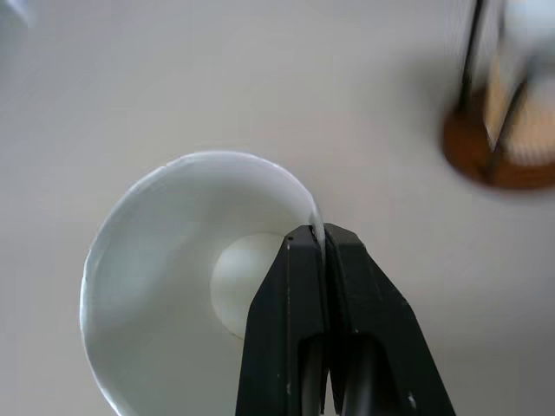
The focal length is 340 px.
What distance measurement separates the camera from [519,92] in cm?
17.1

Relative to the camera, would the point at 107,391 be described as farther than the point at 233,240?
No

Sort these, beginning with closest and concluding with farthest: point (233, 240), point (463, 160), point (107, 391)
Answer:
point (107, 391), point (233, 240), point (463, 160)

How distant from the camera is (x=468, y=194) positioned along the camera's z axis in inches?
9.55

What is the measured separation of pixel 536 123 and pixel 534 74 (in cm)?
4.4

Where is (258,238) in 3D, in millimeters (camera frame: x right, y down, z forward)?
(-8, 13, 155)

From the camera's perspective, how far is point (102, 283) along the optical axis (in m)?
0.104

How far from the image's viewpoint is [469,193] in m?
0.243

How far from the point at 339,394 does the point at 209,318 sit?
9.3cm

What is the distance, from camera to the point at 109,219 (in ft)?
0.347

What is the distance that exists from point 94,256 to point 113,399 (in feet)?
0.135

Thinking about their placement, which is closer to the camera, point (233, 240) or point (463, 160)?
point (233, 240)

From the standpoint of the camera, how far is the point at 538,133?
20.1 centimetres

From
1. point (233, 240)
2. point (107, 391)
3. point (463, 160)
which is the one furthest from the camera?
point (463, 160)

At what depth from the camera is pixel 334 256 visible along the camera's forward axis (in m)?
0.074

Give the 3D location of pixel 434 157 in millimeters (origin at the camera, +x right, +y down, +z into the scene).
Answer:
(119, -40, 259)

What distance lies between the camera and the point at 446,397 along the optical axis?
56 mm

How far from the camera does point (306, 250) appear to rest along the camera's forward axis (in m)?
0.075

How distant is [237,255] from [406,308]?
0.102 m

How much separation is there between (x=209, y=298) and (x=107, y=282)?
5.7cm

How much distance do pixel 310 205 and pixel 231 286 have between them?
0.252ft

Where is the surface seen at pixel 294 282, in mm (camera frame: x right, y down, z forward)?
(3, 14, 67)
